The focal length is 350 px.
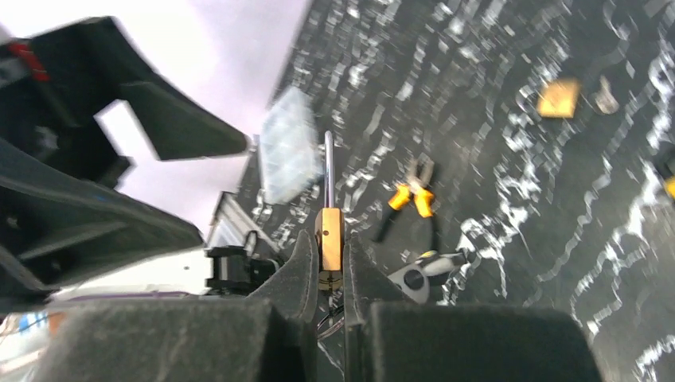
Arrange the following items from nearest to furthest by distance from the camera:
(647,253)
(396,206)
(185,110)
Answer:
(185,110), (647,253), (396,206)

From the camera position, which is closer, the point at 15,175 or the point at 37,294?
the point at 15,175

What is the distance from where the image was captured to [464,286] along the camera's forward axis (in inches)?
15.79

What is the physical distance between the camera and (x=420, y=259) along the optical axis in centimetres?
44.2

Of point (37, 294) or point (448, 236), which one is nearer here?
point (37, 294)

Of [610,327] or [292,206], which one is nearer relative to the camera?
[610,327]

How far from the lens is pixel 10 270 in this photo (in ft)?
0.51

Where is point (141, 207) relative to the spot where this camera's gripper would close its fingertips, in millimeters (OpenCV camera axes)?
(-85, -12, 13)

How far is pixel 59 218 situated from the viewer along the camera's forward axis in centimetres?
16.1

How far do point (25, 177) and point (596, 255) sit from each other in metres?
0.42

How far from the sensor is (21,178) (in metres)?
0.14

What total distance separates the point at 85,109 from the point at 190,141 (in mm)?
63

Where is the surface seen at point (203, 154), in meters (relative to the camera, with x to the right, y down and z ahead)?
(-0.099, -0.029, 0.253)

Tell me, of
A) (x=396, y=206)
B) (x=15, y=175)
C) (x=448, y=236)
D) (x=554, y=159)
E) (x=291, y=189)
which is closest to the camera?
(x=15, y=175)

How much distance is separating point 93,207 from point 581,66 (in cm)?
44.2

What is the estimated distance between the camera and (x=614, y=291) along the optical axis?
0.30 meters

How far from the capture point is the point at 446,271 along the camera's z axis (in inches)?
16.41

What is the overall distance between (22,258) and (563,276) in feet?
1.34

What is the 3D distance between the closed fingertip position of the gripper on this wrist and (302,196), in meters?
0.51

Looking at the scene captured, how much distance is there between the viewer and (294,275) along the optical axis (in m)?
0.10

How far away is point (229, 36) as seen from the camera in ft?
2.42

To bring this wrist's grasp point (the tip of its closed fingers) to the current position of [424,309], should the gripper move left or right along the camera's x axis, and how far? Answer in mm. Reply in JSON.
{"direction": "right", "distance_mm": 16}

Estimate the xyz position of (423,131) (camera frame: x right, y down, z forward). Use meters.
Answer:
(0.120, -0.088, 0.484)

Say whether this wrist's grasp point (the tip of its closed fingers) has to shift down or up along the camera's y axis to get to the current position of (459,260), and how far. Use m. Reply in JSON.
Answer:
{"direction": "down", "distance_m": 0.061}

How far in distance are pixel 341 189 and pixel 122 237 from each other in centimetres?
42.8

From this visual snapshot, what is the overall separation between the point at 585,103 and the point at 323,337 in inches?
18.07

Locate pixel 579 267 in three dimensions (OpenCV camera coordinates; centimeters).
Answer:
(23.1, 7.0, 32.6)
